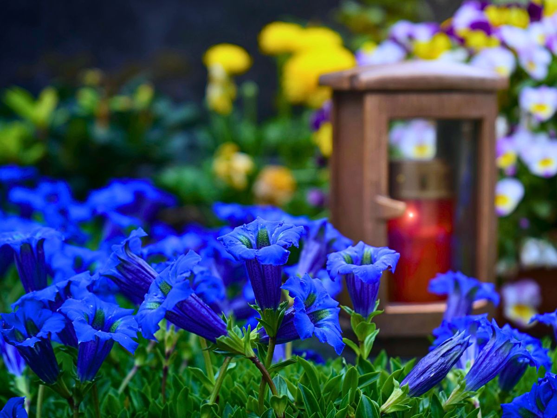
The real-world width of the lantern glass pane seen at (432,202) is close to 78 millimetres.
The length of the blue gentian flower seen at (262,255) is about 54 millimetres.
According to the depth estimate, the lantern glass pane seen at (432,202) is 880 millimetres from the camera.
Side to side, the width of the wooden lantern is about 146 millimetres.
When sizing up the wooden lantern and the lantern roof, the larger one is the wooden lantern.
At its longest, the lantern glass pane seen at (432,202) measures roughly 164 millimetres.
